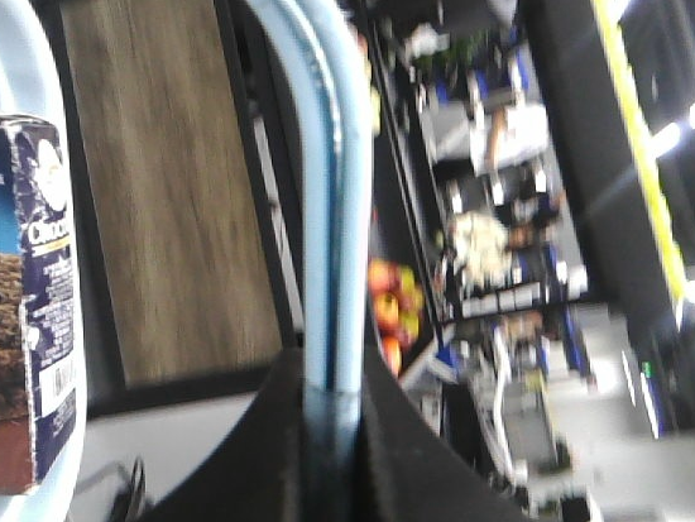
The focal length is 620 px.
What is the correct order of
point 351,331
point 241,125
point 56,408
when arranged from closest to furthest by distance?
1. point 351,331
2. point 56,408
3. point 241,125

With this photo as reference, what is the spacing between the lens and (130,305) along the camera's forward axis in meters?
1.449

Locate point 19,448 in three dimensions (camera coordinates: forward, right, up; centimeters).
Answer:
(23.0, -11.9, -6.8)

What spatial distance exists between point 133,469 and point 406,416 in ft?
5.485

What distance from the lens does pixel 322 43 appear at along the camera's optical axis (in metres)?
0.083

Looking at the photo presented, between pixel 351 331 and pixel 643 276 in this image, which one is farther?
pixel 643 276

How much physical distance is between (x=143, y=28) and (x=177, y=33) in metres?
0.086

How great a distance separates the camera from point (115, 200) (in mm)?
1427

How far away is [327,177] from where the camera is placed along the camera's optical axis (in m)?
0.086

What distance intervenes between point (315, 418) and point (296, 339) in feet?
4.219

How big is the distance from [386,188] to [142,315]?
787 millimetres

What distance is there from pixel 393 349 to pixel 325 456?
1.290 meters

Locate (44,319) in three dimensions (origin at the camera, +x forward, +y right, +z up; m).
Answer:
(0.240, -0.116, -0.022)

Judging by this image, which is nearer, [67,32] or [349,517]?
[349,517]

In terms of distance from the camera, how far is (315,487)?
0.285 ft

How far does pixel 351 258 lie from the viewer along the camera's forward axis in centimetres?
8.8

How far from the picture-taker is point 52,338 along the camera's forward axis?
0.244 metres

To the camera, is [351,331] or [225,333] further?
[225,333]

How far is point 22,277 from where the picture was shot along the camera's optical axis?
0.745ft

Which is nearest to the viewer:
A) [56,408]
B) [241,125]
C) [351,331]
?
[351,331]

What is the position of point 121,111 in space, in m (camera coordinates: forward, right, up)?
(1.401, -0.511, 0.338)

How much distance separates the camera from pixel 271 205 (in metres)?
1.347

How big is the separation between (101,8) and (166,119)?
0.308 meters
